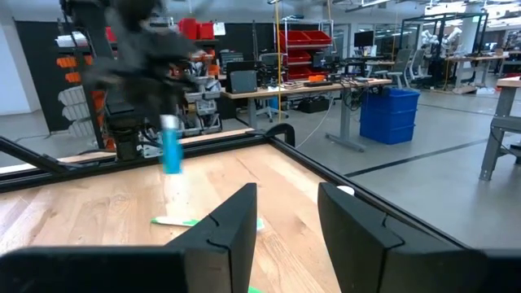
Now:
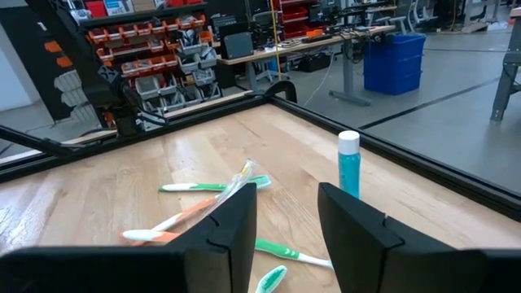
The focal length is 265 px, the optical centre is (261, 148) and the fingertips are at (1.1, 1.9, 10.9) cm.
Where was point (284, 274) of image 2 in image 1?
out of view
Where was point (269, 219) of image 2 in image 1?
[258, 264]
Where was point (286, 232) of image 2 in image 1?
[275, 280]
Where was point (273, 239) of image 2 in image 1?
[260, 287]
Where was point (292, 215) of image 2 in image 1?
[282, 263]
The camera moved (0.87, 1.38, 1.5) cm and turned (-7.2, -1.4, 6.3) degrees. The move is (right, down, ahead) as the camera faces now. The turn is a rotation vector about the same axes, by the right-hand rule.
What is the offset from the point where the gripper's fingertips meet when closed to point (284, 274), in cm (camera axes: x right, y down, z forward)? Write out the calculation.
Match in image 1: out of view, so can't triangulate
Depth ~ 23.7 cm
Right of the camera = (x - centre x) * depth / focal length = (284 - 261) * 23.7 / 265 = 2.1 cm
Down from the camera = (y - centre y) * depth / focal length = (274 - 148) * 23.7 / 265 = 11.3 cm
Offset = (right, down, depth) - fingertips = (2.1, 11.3, 23.7) - (1.1, 1.9, 10.9) = (1.0, 9.4, 12.8) cm
Would the fingertips close on that exact spot? no
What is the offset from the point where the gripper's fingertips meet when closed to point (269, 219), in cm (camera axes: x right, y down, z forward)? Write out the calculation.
Match in image 1: (258, 264)
Lens distortion: small
Corrected for the turn = (258, 264) rotated by (7.2, 1.4, -6.3) degrees = (275, 226)
Parallax in y = 226 - 219 = 7 px, too small to triangulate
Depth ~ 32.5 cm
Right of the camera = (x - centre x) * depth / focal length = (269 - 261) * 32.5 / 265 = 1.0 cm
Down from the camera = (y - centre y) * depth / focal length = (219 - 148) * 32.5 / 265 = 8.7 cm
Offset = (right, down, depth) - fingertips = (1.0, 8.7, 32.5) - (1.1, 1.9, 10.9) = (-0.1, 6.8, 21.6) cm
Would the fingertips close on that exact spot? no
